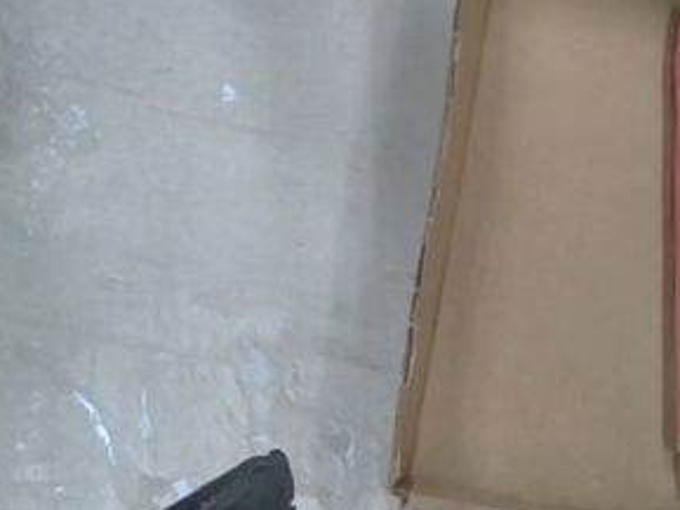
* **camera range to the point at [589, 466] (centimeters):** 28.3
* **distance the point at [561, 499] to the point at [107, 339] (centimeters):** 13.3
* **the point at [467, 123] depth estimate (centimeters):** 29.2
* **the point at [561, 499] camera range (centimeters):** 28.1
* **the point at [380, 233] / the point at [589, 466] distance (centimeters):** 9.0
* **depth reading for the point at [107, 339] (centimeters):** 29.9
* **the point at [467, 123] / the point at [563, 309] distance (centimeters):** 6.0
